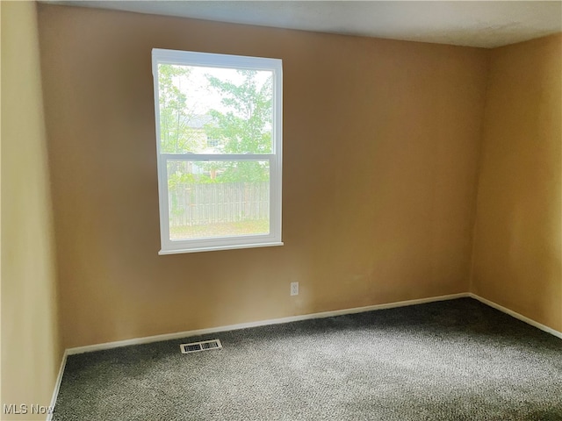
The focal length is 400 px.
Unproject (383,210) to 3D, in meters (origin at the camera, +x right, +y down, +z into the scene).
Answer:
(0.88, 0.00, 3.48)

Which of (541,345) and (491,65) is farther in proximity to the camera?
(491,65)

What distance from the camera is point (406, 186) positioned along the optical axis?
351 centimetres

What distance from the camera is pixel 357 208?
11.1 ft

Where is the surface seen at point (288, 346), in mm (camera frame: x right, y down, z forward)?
(54, 988, 2936)

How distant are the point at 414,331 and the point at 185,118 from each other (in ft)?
7.85

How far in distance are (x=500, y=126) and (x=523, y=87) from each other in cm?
36

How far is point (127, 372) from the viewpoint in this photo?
2582 mm

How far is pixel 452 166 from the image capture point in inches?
144

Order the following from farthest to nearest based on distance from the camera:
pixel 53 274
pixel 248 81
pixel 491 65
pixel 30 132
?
1. pixel 491 65
2. pixel 248 81
3. pixel 53 274
4. pixel 30 132

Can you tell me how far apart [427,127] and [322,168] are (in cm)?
104

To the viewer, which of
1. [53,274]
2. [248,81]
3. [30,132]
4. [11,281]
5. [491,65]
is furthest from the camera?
[491,65]

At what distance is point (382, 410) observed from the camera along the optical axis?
2225 millimetres

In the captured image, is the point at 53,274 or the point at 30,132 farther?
the point at 53,274

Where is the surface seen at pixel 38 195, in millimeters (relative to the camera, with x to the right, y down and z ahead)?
(-1313, -83, 2180)

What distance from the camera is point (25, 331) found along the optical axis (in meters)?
1.75

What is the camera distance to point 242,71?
297 centimetres

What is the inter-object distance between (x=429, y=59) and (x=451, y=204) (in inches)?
51.3

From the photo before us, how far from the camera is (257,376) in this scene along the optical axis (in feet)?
8.34

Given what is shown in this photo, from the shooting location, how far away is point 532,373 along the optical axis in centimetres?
262

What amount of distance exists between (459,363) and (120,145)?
2727 millimetres

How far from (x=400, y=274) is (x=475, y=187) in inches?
43.0
